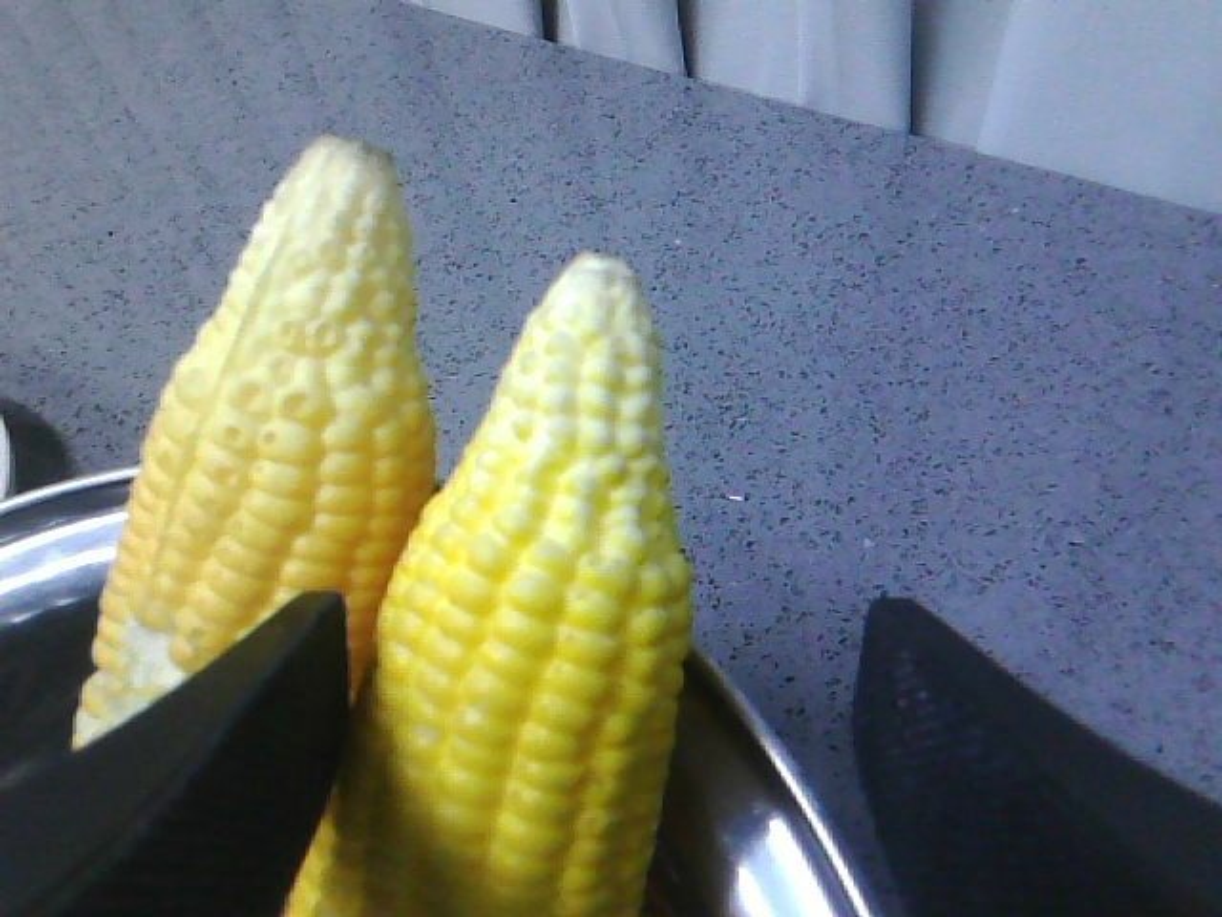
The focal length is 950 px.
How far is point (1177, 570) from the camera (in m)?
0.284
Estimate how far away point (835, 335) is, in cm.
36.0
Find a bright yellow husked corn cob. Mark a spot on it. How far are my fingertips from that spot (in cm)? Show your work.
Where the fingertips would meet: pixel (612, 666), depth ≈ 12.0 cm
Bright yellow husked corn cob: pixel (499, 791), depth ≈ 11.0 cm
Ahead = object depth - fingertip depth = 11.0 - 12.0 = -1.0 cm
Right of the fingertips ≈ -1.3 cm
Down from the fingertips ≈ 1.2 cm
Distance = √(ahead² + right² + down²) = √((-1.0)² + (-1.3)² + 1.2²) = 2.0 cm
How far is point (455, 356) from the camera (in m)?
0.384
